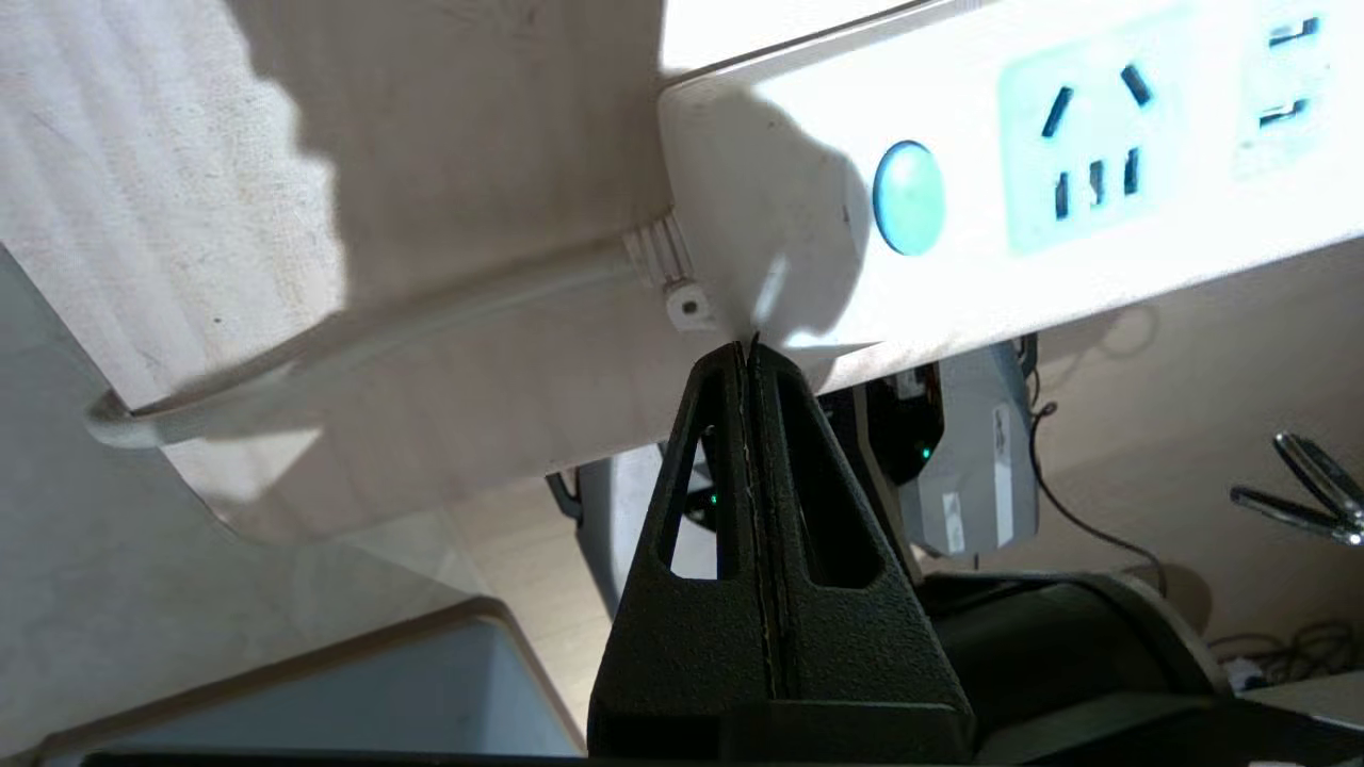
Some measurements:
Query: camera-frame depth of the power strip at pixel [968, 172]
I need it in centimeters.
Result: around 12.3 cm
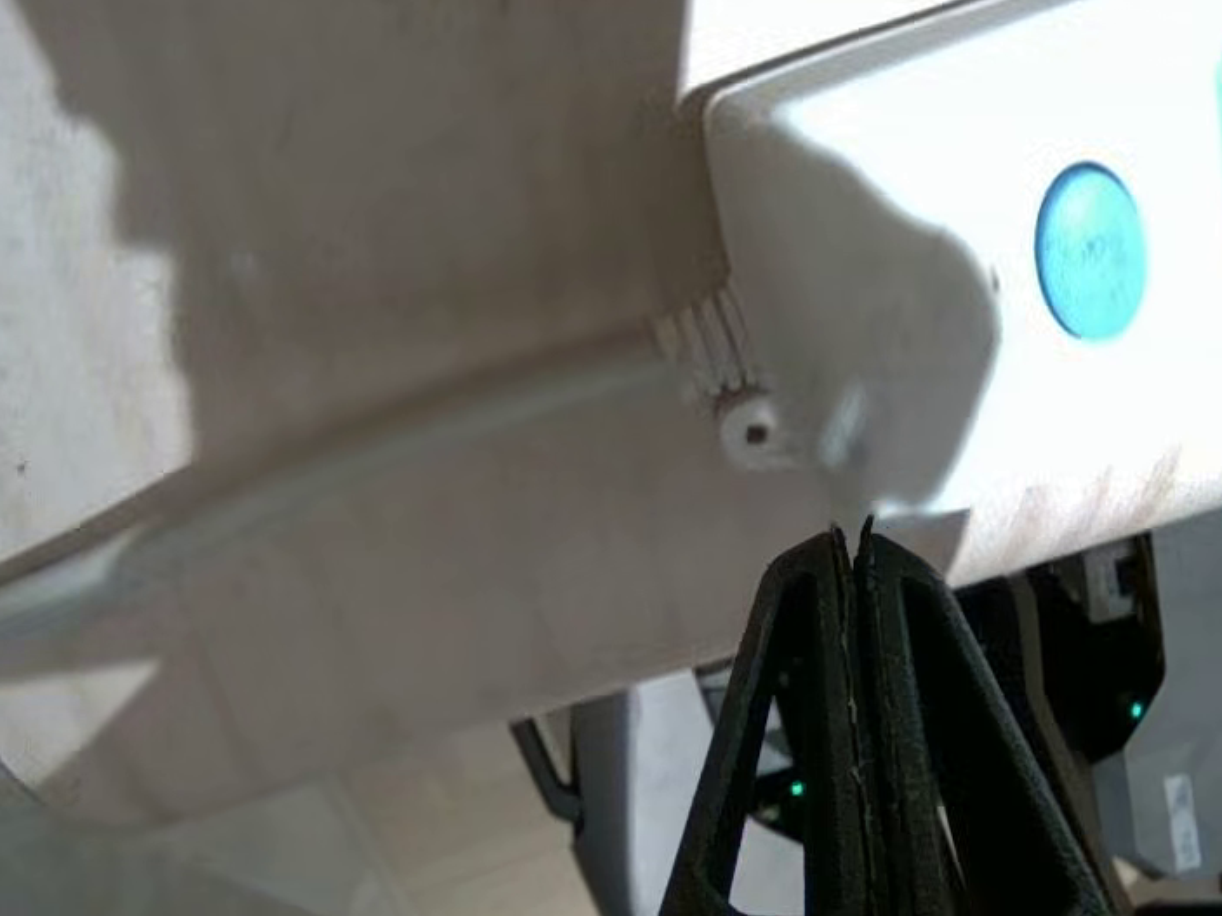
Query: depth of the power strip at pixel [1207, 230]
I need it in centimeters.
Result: around 12.8 cm
